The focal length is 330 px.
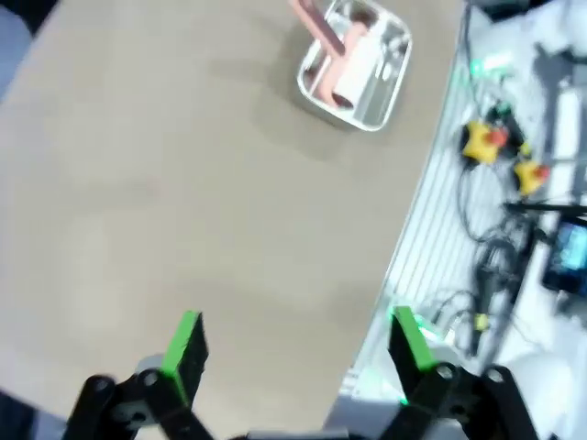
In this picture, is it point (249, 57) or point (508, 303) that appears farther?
point (508, 303)

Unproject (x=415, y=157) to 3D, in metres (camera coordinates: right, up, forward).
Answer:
(0.190, 0.104, 0.480)

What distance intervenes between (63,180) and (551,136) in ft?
4.00

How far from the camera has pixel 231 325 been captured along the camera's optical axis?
414mm

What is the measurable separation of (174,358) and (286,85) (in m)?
0.38

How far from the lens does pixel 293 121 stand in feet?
1.37

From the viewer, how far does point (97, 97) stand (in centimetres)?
33.6

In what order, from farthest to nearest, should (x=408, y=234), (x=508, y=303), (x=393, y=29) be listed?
(x=508, y=303) → (x=408, y=234) → (x=393, y=29)

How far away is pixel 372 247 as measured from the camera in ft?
1.54

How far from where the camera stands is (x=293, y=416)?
456 mm

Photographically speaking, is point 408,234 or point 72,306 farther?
point 408,234

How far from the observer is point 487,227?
739 millimetres

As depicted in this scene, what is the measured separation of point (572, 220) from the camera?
753 mm

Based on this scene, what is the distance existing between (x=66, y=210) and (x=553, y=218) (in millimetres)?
1157

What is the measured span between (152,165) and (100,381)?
0.32 m

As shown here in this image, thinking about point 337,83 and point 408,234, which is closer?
point 337,83

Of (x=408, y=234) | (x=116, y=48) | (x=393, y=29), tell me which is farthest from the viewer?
(x=408, y=234)

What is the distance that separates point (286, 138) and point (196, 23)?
0.20m

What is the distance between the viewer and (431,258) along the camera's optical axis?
68.6 centimetres

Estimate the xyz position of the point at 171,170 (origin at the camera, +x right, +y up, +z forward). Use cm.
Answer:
(-14.3, 6.4, 37.5)

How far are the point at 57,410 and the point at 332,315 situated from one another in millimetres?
438

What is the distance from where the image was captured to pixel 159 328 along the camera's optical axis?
38.5 cm

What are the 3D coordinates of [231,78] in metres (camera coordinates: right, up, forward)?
(-0.076, 0.185, 0.387)
